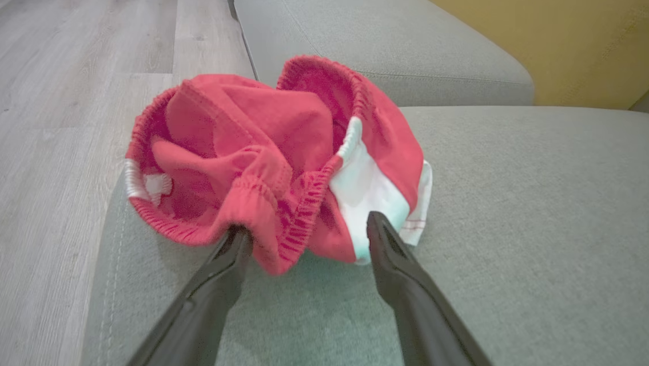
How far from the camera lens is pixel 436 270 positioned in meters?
0.212

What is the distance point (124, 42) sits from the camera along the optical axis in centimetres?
106.9

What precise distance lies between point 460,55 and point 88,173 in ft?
2.883

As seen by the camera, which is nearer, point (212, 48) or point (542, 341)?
point (542, 341)

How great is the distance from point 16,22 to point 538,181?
177.1 centimetres

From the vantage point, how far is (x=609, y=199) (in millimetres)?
318

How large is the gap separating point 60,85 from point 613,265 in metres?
1.265

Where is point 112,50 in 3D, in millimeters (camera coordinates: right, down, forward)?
(-807, -505, 1014)

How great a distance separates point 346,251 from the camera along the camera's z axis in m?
0.132

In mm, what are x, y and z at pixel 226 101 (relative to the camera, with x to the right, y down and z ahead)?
(-46, -38, 130)

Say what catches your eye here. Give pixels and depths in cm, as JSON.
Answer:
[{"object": "yellow wall", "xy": [571, 27], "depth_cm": 60.9}, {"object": "seat", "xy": [543, 209], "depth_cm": 28.2}]

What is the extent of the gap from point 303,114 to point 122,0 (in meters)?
1.820

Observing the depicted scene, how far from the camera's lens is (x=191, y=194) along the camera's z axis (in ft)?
0.502

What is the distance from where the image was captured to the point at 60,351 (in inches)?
16.02

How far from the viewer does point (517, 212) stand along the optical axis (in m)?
0.271

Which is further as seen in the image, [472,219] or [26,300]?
[26,300]

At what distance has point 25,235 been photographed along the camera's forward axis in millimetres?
505

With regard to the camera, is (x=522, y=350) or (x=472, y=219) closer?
(x=522, y=350)
